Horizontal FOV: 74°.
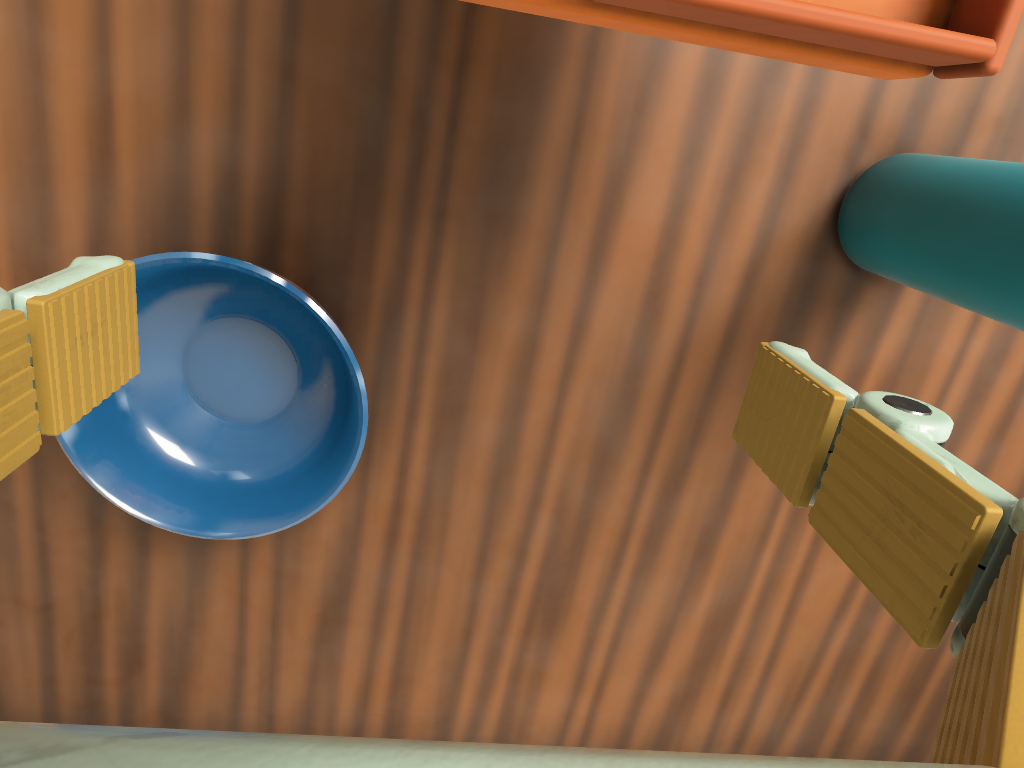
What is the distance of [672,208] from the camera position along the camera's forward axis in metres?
0.318

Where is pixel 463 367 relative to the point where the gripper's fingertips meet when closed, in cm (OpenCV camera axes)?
(-0.9, 0.0, 14.0)

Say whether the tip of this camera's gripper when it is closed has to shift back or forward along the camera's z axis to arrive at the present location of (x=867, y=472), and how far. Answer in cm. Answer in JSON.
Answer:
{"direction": "back", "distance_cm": 4.9}

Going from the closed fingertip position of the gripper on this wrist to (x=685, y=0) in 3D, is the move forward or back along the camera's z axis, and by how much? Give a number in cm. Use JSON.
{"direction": "back", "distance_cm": 5.2}

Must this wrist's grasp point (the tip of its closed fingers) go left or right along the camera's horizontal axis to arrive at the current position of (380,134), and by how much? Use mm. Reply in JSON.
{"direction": "left", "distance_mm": 42}

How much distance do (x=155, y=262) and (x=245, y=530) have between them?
123mm

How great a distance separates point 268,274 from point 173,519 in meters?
0.124

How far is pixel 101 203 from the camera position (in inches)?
11.73

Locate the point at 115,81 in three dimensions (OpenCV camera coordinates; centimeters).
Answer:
(-16.3, -12.5, 28.1)

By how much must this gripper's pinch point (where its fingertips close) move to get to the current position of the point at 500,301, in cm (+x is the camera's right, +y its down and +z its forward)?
(1.0, -3.1, 12.9)

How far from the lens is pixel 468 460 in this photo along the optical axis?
35.8cm

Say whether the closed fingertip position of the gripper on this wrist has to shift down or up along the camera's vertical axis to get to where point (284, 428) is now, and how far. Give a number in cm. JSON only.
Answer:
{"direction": "down", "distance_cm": 3.0}

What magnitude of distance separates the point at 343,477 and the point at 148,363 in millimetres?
106

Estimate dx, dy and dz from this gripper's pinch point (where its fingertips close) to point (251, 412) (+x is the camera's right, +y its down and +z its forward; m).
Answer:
(-0.111, 0.022, 0.132)

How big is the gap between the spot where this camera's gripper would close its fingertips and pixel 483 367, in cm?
14.0

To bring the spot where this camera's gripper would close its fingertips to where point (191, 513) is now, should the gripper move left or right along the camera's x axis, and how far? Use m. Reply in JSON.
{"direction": "left", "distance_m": 0.130}

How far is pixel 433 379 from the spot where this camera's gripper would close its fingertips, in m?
0.143

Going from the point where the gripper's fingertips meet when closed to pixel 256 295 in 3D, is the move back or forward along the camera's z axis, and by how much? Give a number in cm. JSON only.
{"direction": "forward", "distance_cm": 10.5}

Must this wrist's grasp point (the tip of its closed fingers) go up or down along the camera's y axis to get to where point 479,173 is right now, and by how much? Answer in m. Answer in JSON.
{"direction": "up", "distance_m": 0.086}

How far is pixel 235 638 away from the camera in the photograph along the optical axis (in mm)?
389
